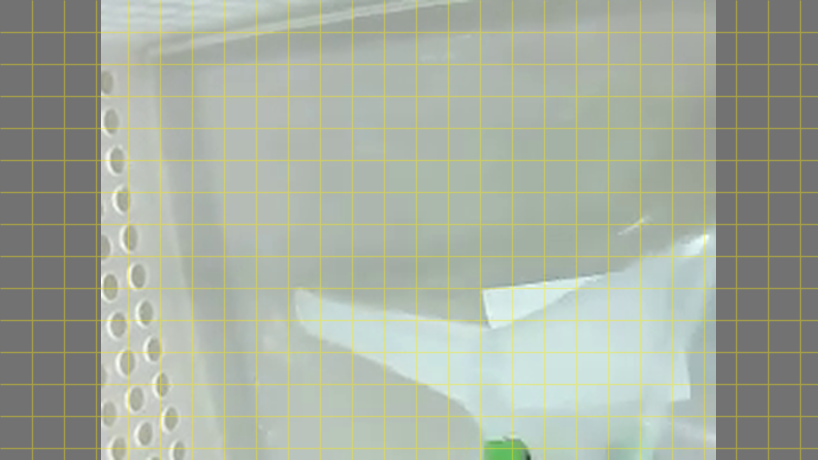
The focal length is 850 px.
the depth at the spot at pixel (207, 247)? ~0.261 m
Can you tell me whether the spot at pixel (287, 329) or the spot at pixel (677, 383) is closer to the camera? the spot at pixel (677, 383)
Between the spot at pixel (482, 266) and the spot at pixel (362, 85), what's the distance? ~0.057 m
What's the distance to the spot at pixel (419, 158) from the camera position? ~0.222 m
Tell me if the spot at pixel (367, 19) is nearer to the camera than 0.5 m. yes
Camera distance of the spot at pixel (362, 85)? ~0.224 m
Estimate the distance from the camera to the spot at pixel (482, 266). ~0.220 m
